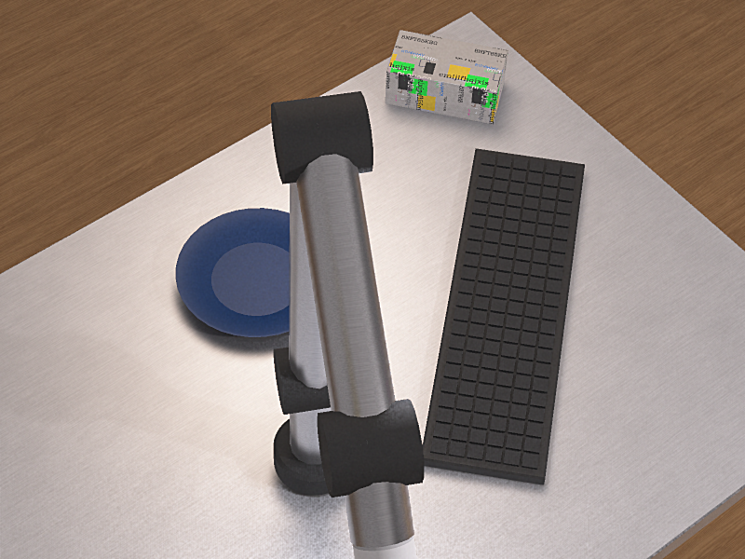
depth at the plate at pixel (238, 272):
1.94 m
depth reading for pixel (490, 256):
1.95 m
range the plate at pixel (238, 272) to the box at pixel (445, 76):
0.35 m
